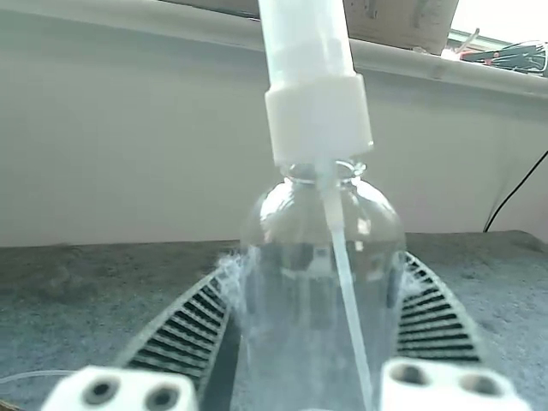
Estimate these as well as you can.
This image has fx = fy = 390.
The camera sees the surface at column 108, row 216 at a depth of 0.441 metres.
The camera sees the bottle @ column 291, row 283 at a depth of 0.106 metres.
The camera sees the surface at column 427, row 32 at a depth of 0.504 metres.
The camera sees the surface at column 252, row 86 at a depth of 0.444 metres.
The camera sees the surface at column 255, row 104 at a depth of 0.453 metres.
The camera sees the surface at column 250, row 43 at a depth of 0.399 metres.
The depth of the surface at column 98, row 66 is 0.382 metres.
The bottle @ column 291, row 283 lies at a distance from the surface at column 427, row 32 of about 0.507 metres.
